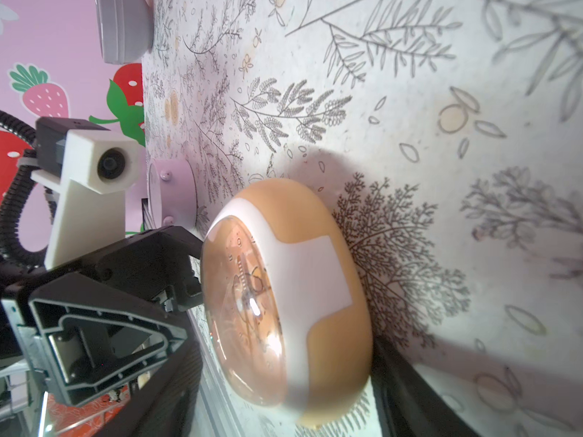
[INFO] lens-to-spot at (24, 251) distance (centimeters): 15
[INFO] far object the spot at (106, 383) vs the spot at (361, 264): spot at (106, 383)
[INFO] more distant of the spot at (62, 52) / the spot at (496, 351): spot at (62, 52)
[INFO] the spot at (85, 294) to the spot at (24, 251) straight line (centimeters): 7
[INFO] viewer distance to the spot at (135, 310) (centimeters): 12
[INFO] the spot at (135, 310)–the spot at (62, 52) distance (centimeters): 57
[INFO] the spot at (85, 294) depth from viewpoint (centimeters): 12
